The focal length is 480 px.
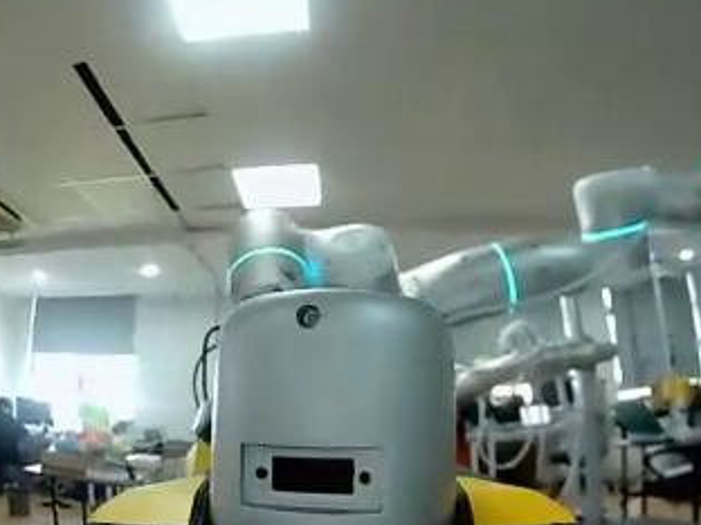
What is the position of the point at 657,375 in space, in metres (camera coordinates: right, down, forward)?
(3.210, 1.153, 4.125)

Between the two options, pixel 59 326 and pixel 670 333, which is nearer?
pixel 670 333

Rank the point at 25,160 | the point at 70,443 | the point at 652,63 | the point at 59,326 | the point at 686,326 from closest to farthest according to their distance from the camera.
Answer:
the point at 70,443, the point at 652,63, the point at 25,160, the point at 686,326, the point at 59,326

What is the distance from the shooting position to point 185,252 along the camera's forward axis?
4.210m

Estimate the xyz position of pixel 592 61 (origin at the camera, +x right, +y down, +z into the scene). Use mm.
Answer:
(1318, -1107, 2196)

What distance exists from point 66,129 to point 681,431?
3.768 meters

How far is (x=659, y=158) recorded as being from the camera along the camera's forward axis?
3086mm

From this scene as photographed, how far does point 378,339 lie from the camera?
8.6cm

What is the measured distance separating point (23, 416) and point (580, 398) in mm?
5172

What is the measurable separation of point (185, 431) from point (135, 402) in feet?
2.013

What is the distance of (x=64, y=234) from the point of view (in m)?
3.840

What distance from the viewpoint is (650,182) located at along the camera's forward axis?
1.927 ft

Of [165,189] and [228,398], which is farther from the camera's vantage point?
[165,189]

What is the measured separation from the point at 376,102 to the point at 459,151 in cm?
79.5

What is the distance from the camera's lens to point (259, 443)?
81 mm

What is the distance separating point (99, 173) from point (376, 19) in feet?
7.130

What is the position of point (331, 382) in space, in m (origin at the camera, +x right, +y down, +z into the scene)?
(-0.003, 0.021, 0.083)

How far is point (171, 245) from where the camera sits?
158.16 inches

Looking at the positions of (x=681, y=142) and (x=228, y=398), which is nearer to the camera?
(x=228, y=398)

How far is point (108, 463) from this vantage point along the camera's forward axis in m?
1.739

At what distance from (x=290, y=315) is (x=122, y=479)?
2010mm

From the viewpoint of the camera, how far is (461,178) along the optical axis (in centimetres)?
344.5

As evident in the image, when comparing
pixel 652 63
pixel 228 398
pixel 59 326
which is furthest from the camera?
pixel 59 326
